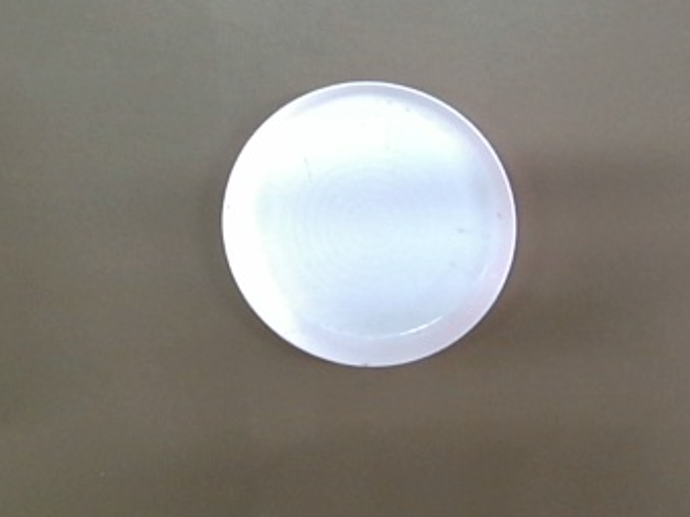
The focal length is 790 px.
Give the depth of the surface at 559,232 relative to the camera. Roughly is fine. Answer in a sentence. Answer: That's 508 mm.
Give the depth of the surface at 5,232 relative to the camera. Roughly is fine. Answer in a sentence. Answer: That's 544 mm.
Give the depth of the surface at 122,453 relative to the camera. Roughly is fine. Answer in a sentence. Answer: That's 580 mm.
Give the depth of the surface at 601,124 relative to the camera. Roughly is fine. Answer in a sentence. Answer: That's 488 mm.
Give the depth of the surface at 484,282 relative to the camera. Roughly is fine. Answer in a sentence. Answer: That's 511 mm.
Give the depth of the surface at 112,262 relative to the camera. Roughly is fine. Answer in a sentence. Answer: That's 542 mm.
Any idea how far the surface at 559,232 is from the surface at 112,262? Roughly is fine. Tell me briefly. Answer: Best guess: 296 mm.
